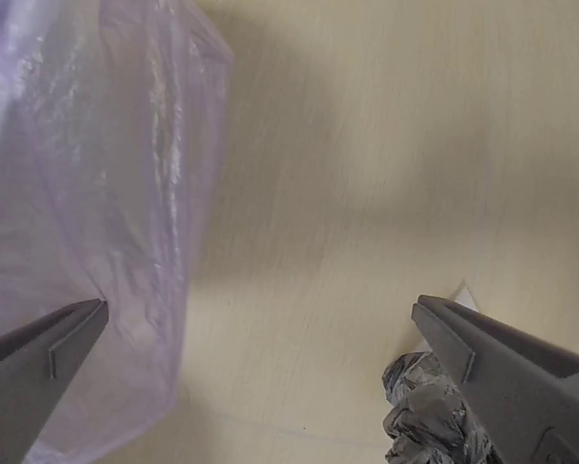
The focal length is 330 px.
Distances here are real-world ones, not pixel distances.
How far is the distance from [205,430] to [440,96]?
1.298ft

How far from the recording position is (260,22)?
30.0 centimetres

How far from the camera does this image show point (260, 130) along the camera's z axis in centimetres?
29.8

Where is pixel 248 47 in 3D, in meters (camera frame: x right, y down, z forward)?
(-0.040, -0.183, 0.298)

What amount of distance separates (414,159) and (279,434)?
28.2cm

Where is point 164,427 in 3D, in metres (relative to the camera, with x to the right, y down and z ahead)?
(-0.108, 0.184, 0.286)

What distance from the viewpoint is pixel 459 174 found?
31.5cm

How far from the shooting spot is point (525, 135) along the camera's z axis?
12.81 inches

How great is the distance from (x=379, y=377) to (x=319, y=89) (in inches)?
10.89

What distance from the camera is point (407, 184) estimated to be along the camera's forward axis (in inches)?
12.20

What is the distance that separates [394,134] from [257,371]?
0.824 ft

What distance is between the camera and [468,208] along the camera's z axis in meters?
0.315

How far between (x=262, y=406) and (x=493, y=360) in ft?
0.869

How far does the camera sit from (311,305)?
0.300 metres

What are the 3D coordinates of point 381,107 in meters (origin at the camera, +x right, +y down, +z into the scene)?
(0.094, -0.119, 0.309)

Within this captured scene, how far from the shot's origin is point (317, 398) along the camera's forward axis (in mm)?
299

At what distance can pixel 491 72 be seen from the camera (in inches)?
12.74

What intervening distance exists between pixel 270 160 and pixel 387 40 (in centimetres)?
18.5
